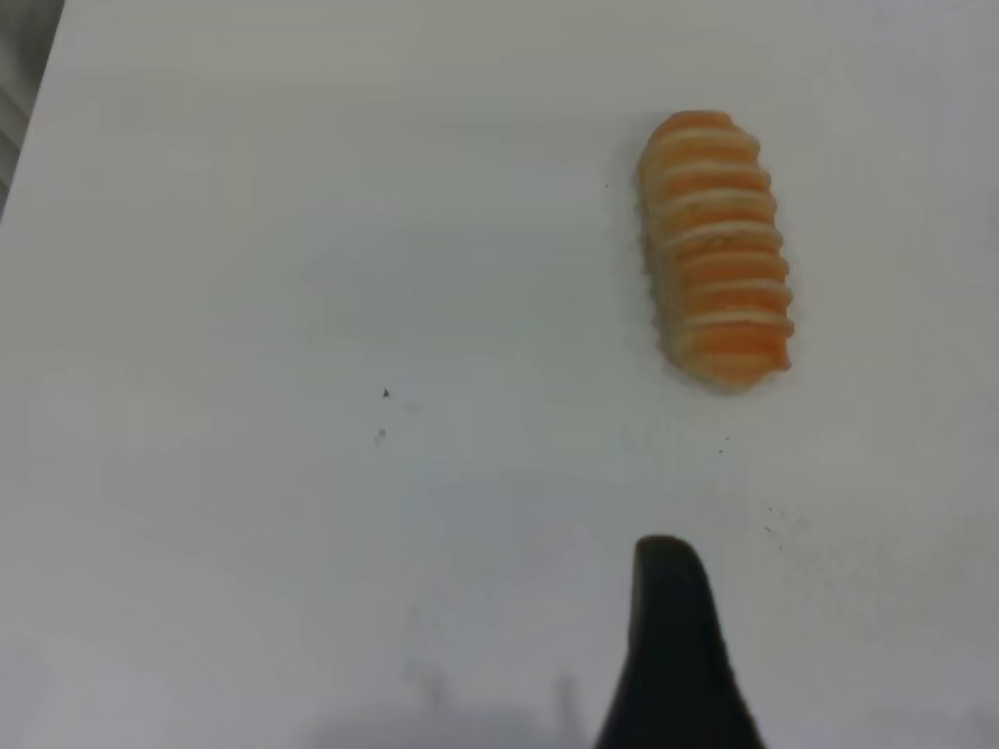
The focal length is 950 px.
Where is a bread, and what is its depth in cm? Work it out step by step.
Pixel: (718, 247)
Edges: (685, 111), (742, 391)
Size in the image = sqrt((742 - 685)**2 + (391 - 111)**2) = 286 px
Real size ~ 14.9 cm
Distance = focal length * real size / size in the image = 950 * 14.9 / 286 = 49.5 cm
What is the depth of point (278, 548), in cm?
44.3
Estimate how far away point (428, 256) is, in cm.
49.6
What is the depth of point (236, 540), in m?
0.444
